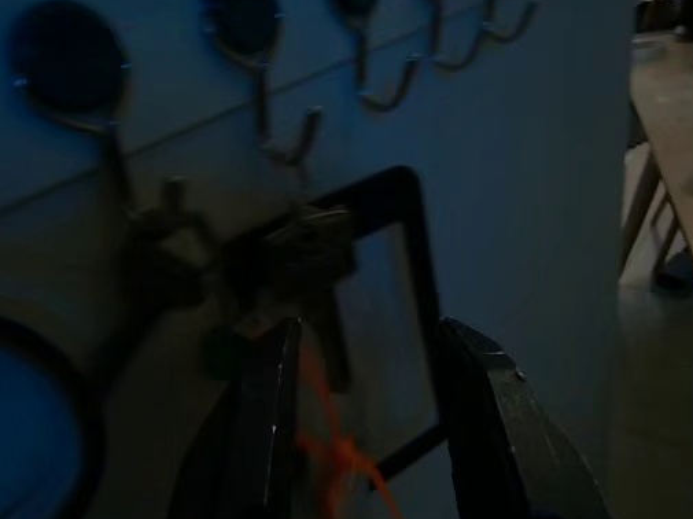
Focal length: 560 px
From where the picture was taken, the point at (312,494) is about 164 mm away.
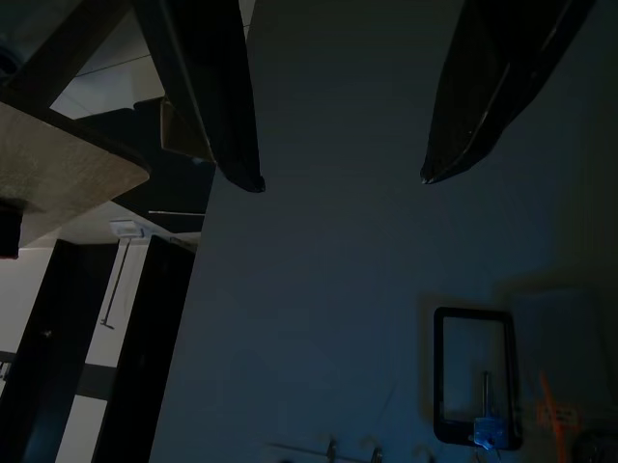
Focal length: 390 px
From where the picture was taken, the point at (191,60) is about 67 mm away.
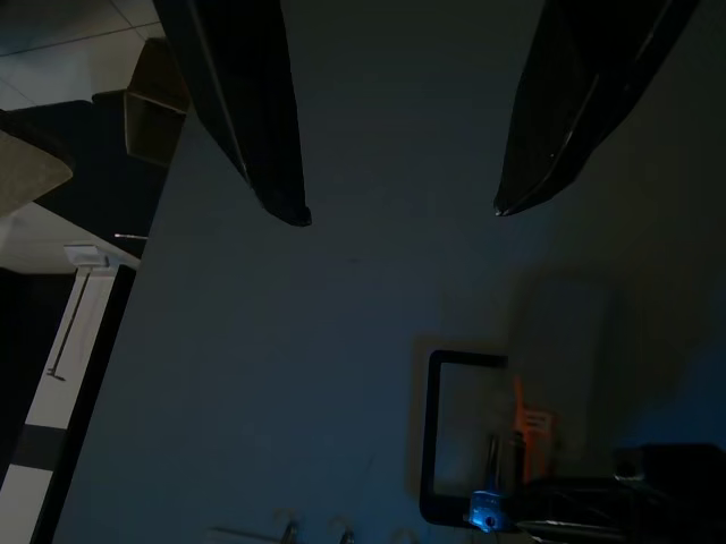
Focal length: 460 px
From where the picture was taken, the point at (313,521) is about 354 mm away.
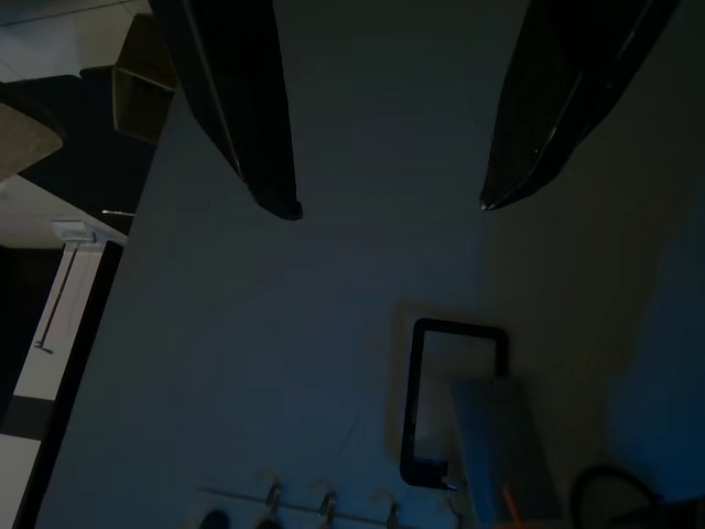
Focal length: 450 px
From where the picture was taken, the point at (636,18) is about 63 mm away.
